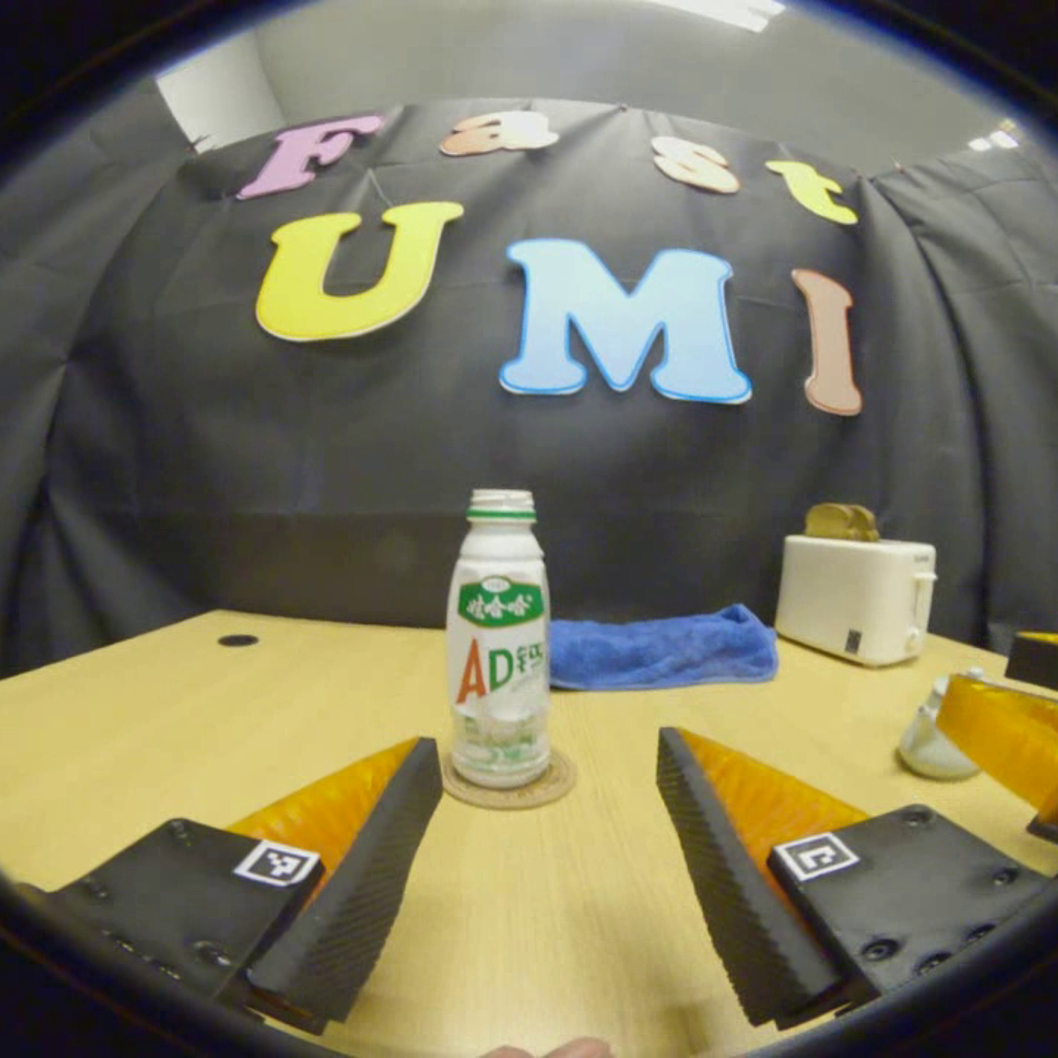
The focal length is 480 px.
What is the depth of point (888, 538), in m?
0.726
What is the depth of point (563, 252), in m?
0.647
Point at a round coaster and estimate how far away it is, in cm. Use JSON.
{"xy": [553, 783], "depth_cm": 26.5}
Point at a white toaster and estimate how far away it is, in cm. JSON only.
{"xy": [860, 585], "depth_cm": 46.8}
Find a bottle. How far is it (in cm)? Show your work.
Position in the image: (494, 607)
Edges: (447, 639), (548, 639)
Apparent size = 548 - 447 = 101 px
Actual size ≈ 5.6 cm
Depth = focal length · actual size / apparent size = 480 · 5.6 / 101 = 26.6 cm
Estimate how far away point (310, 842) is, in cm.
7.6
